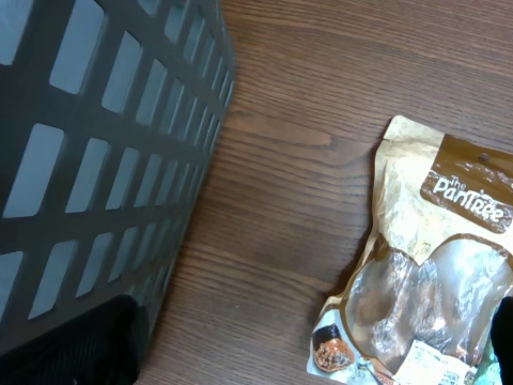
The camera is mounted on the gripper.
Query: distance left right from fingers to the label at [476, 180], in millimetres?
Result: right by 128
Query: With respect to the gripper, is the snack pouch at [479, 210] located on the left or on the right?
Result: right
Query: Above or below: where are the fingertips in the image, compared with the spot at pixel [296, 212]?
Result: Below
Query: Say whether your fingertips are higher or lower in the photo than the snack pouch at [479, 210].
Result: Lower
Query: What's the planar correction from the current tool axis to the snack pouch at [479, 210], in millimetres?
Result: right by 129 and down by 53
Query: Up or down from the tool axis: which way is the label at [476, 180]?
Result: down
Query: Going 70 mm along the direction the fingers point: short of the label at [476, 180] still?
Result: Yes
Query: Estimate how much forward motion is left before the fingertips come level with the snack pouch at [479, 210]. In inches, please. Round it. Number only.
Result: 6
